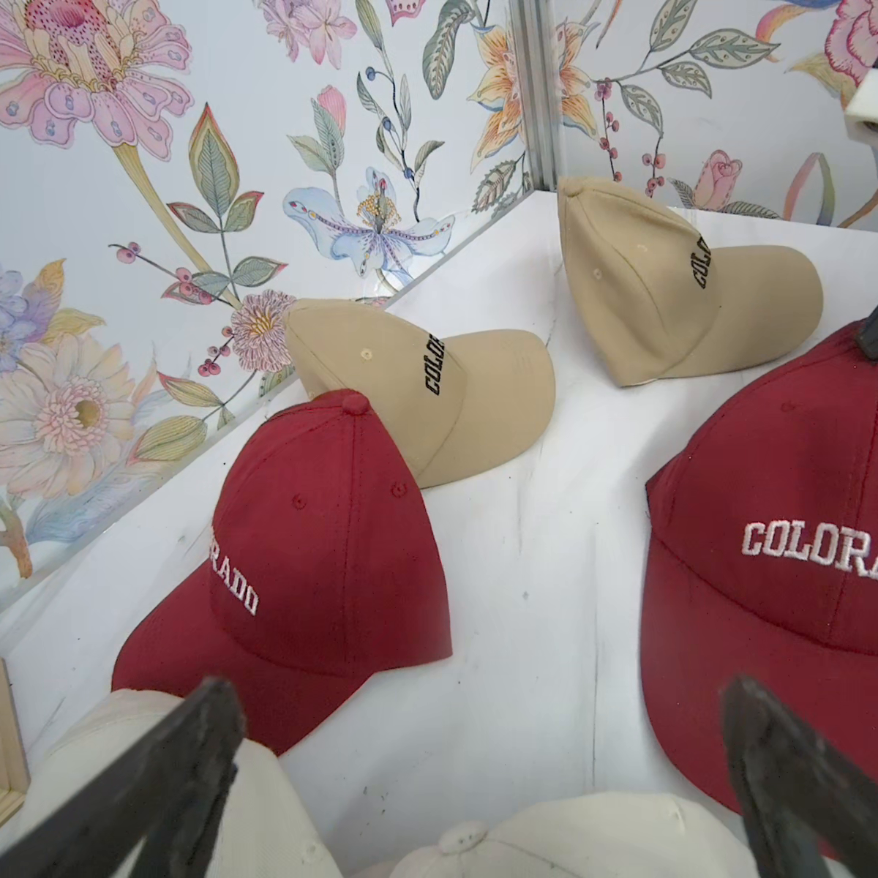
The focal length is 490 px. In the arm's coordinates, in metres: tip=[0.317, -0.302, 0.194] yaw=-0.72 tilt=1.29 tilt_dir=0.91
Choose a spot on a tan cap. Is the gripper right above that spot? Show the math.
Tan cap: pixel (686, 309)
Going straight down, the gripper lands at: (567, 863)
Gap right in the picture: about 0.142 m
Gap up in the picture: about 0.316 m
Picture right, in the arm's axes = (cos(yaw), sin(yaw)) = (cos(-0.72), sin(-0.72)) = (0.752, -0.659)
Picture up, in the arm's axes = (-sin(yaw), cos(yaw)) = (0.659, 0.752)
Move = gap right * picture right + gap up * picture up = 0.142 * (0.752, -0.659) + 0.316 * (0.659, 0.752) = (0.315, 0.144) m
New position = tip + move = (0.317, -0.302) + (0.315, 0.144) = (0.632, -0.158) m
Distance to move = sqrt(0.315^2 + 0.144^2) = 0.346 m
Lined up (within 0.02 m)? 0.346 >= 0.02, so no
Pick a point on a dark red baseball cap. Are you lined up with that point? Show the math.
Dark red baseball cap: pixel (310, 605)
Going straight down, the gripper lands at: (567, 863)
Gap right in the picture: about -0.117 m
Gap up in the picture: about 0.096 m
Picture right, in the arm's axes = (cos(yaw), sin(yaw)) = (cos(-0.72), sin(-0.72)) = (0.752, -0.659)
Picture up, in the arm's axes = (-sin(yaw), cos(yaw)) = (0.659, 0.752)
Move = gap right * picture right + gap up * picture up = -0.117 * (0.752, -0.659) + 0.096 * (0.659, 0.752) = (-0.025, 0.149) m
New position = tip + move = (0.317, -0.302) + (-0.025, 0.149) = (0.292, -0.153) m
Distance to move = sqrt((-0.025)^2 + 0.149^2) = 0.151 m
Lined up (within 0.02 m)? 0.151 >= 0.02, so no
